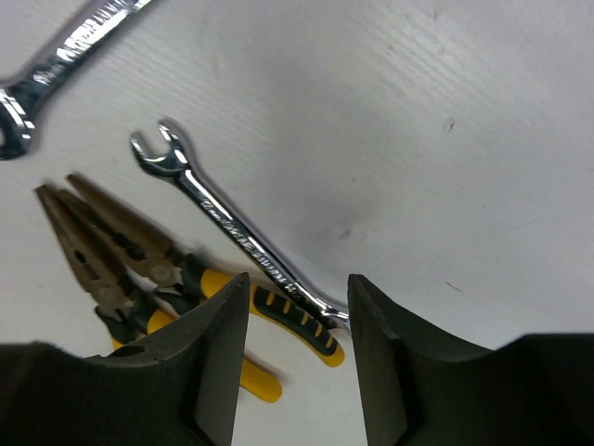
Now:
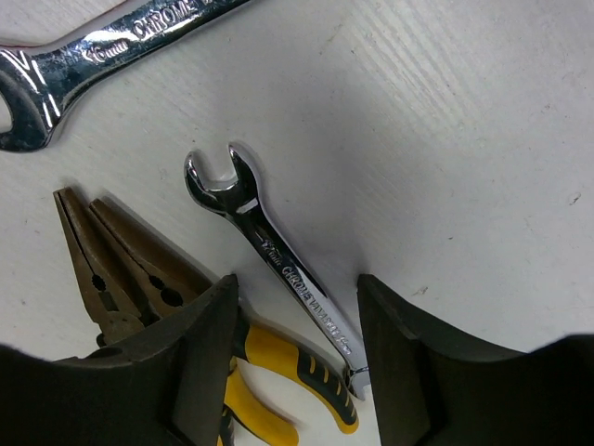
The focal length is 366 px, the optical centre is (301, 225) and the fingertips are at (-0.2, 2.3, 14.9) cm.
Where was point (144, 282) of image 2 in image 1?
[112, 245]
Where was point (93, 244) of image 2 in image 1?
[69, 224]
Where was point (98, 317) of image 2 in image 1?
[88, 287]
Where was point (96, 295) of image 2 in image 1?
[81, 267]
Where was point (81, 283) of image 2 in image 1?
[69, 260]
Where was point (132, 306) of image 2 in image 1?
[109, 273]
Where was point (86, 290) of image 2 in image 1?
[73, 264]
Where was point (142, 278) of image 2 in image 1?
[109, 242]
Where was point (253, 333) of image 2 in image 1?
[208, 274]
